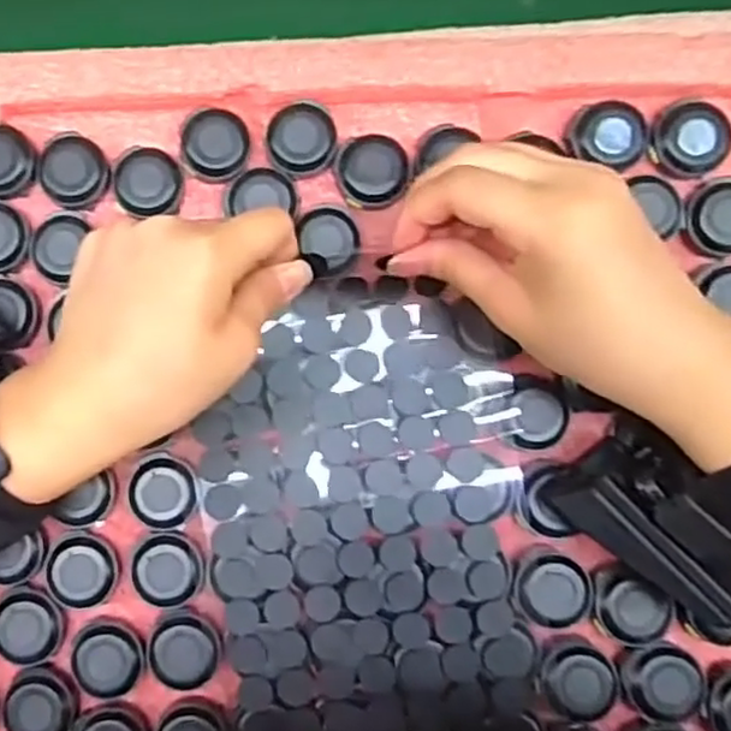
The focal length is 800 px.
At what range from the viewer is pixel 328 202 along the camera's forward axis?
332 mm

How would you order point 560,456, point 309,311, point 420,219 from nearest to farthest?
point 420,219
point 309,311
point 560,456

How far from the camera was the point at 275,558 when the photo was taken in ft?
1.030

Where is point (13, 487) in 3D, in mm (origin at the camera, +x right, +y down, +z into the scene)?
(-116, 40, 248)

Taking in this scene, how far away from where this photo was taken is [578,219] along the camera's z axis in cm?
25.4

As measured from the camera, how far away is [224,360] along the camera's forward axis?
10.40 inches

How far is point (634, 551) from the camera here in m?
0.305

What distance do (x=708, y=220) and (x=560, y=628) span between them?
170 millimetres

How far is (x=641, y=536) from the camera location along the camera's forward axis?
0.299 meters

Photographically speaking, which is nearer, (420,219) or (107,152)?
(420,219)

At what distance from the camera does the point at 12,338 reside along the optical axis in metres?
0.307

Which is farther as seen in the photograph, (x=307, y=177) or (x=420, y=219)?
(x=307, y=177)

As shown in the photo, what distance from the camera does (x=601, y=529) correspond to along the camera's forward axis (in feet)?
1.011

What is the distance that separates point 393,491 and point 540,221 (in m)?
0.120

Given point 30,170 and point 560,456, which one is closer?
point 30,170

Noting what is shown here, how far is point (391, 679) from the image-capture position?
0.317 meters

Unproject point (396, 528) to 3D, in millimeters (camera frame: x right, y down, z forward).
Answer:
(10, 63, 318)

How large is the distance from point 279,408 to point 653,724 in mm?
186

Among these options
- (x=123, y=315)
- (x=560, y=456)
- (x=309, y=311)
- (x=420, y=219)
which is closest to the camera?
(x=123, y=315)

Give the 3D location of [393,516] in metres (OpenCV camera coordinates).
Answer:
(0.009, 0.058, 0.318)

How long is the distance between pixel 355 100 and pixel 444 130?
0.125 feet

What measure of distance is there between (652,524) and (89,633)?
0.213 meters

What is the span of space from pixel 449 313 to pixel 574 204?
3.26 inches
